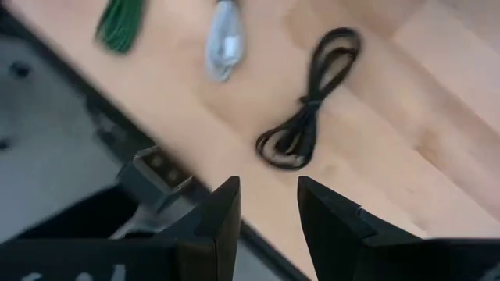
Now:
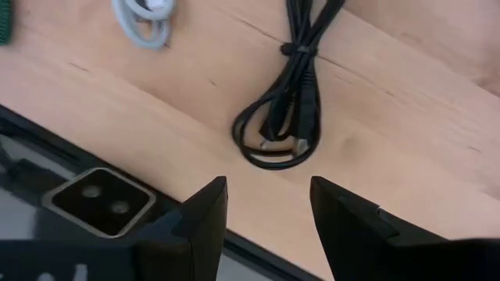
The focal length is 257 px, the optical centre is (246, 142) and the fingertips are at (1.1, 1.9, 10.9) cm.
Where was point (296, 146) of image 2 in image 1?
[295, 162]
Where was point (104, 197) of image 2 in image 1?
[164, 167]
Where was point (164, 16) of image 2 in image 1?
[231, 63]
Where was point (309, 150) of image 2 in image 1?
[303, 164]
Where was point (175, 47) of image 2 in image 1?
[231, 83]
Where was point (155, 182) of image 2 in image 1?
[191, 167]
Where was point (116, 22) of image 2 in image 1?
[203, 59]
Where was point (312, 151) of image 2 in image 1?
[305, 165]
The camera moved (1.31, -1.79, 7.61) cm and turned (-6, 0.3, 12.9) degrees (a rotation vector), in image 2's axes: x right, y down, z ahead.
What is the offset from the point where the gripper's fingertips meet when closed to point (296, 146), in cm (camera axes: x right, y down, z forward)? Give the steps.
In image 1: (295, 162)
Lens distortion: small
Without the rotation = (295, 162) rotated by (6, -0.3, -12.9) degrees = (294, 124)
Shift in y = 124 - 146 = -22 px
Pixels from centre = 124 - 142 = -18 px
Depth = (focal length * move down - pixels from centre * move ahead) / shift = (257 * (-1.79) - (-18) * 7.61) / (-22) = (-460.03 - (-136.98)) / (-22) = -323.05 / (-22) = 14.7 cm
Right of the camera = (x - centre x) * depth / focal length = (296 - 246) * 14.7 / 257 = 2.9 cm
Down from the camera = (y - centre y) * depth / focal length = (146 - 142) * 14.7 / 257 = 0.2 cm
From the fingertips = (right, down, depth) - fingertips = (2.9, 0.2, 14.7) - (1.1, 1.9, 10.9) = (1.8, -1.7, 3.8) cm
Would closing now pinch that exact spot? no
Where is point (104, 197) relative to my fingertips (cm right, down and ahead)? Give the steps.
In image 1: (164, 167)
Lens distortion: small
Without the rotation = (164, 167) rotated by (6, -0.3, -12.9) degrees = (168, 158)
Shift in x = 168 - 104 = 64 px
Pixels from centre = 168 - 246 = -78 px
Depth = (focal length * move right - pixels from centre * move ahead) / shift = (257 * 1.31 - (-78) * 7.61) / 64 = (336.67 - (-593.58)) / 64 = 930.25 / 64 = 14.5 cm
Right of the camera = (x - centre x) * depth / focal length = (104 - 246) * 14.5 / 257 = -8.0 cm
Down from the camera = (y - centre y) * depth / focal length = (197 - 142) * 14.5 / 257 = 3.1 cm
From the fingertips = (right, down, depth) - fingertips = (-8.0, 3.1, 14.5) - (1.1, 1.9, 10.9) = (-9.1, 1.2, 3.6) cm
Would closing now pinch that exact spot? no
